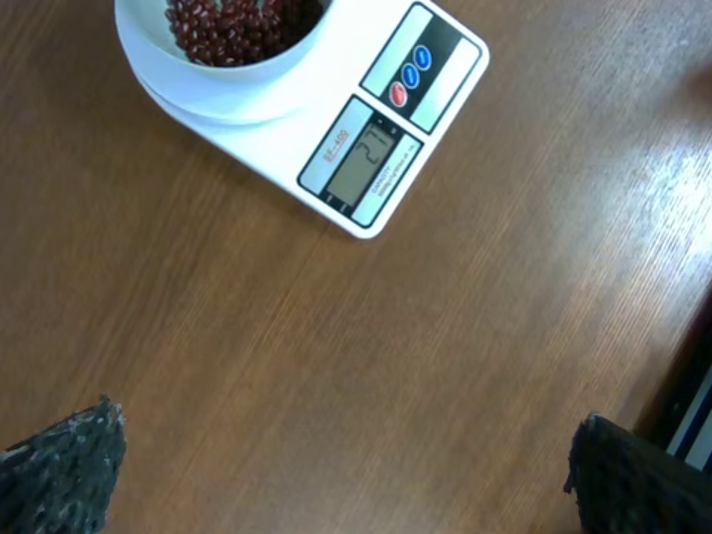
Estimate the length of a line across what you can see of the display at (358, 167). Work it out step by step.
Real size ≈ 5.2 cm
Opposite edges: (339, 198), (383, 131)
Apparent size = √((383 - 339)² + (198 - 131)²) = 80 px
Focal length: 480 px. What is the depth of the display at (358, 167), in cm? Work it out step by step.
Depth = focal length · real size / apparent size = 480 · 5.2 / 80 = 31.2 cm
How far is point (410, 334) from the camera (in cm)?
32.1
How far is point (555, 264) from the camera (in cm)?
32.5
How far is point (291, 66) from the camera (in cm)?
27.4
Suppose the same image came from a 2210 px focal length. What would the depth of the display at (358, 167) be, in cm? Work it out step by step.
Depth = focal length · real size / apparent size = 2210 · 5.2 / 80 = 143.7 cm
